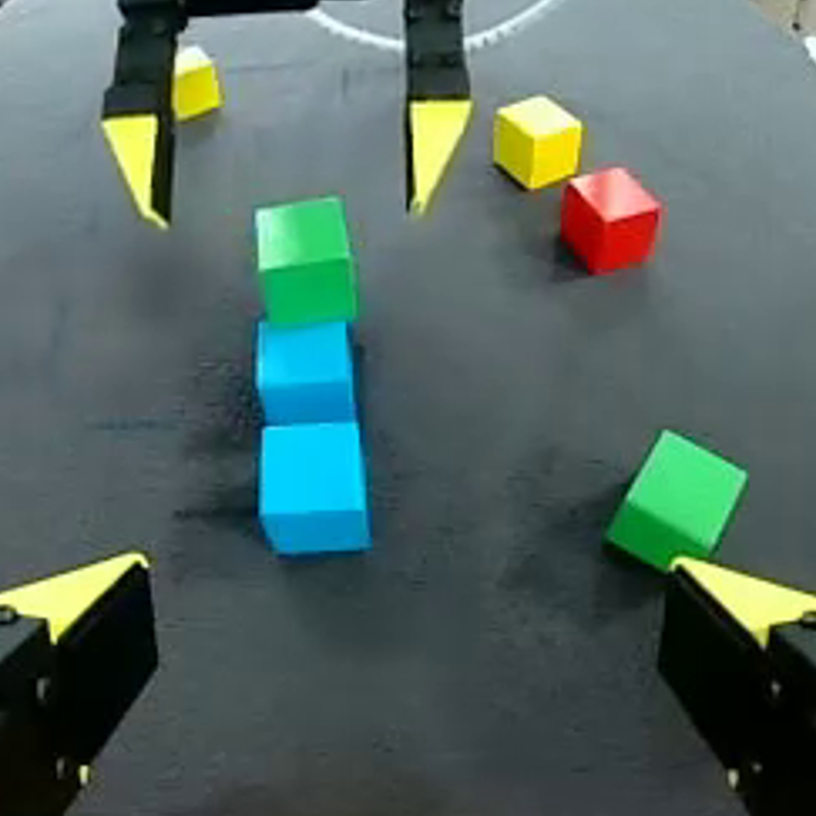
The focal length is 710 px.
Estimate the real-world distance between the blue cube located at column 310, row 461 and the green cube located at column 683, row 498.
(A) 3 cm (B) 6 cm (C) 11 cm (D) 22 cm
C

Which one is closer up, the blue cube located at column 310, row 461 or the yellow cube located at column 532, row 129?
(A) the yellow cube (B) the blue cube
B

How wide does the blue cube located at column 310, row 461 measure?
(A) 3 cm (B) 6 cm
A

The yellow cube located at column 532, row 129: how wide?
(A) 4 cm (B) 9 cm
A

